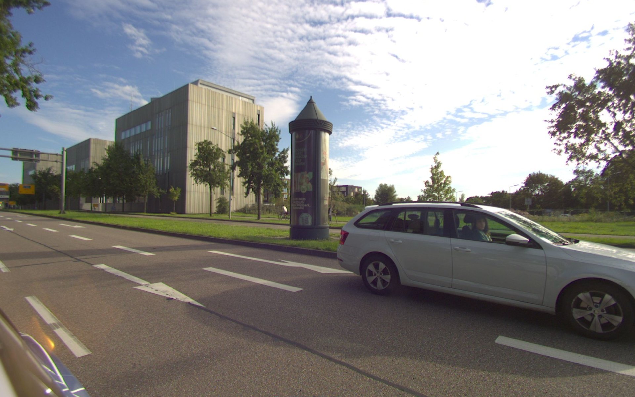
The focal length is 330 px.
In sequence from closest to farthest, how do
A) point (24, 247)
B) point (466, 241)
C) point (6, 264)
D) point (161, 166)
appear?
point (466, 241), point (6, 264), point (24, 247), point (161, 166)

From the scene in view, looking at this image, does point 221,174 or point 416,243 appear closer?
point 416,243

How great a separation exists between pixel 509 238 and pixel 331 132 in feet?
30.5

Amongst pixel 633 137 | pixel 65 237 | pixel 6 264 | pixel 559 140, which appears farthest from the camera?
pixel 559 140

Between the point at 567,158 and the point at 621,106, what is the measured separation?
6228 mm

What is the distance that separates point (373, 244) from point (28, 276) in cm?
706

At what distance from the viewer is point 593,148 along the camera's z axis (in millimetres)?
18384

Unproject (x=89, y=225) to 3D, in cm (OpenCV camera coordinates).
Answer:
(-1540, 191, 2280)

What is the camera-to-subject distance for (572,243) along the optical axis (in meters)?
4.04

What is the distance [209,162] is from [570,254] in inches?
1579

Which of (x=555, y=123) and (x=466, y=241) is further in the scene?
(x=555, y=123)

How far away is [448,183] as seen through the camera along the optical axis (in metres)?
22.3

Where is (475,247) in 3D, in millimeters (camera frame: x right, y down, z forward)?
(2140, 642, 4330)

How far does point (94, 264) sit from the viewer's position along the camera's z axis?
26.4 ft

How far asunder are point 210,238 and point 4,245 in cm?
741

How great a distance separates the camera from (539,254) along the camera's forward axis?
12.8 ft

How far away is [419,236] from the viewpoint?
192 inches

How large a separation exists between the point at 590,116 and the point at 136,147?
81.0 metres

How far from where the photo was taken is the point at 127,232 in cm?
1773

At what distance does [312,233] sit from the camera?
11.9 metres

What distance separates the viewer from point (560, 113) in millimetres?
17059

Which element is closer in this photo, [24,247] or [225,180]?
[24,247]

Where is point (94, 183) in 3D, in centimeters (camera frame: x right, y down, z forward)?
(-4418, -283, 6686)
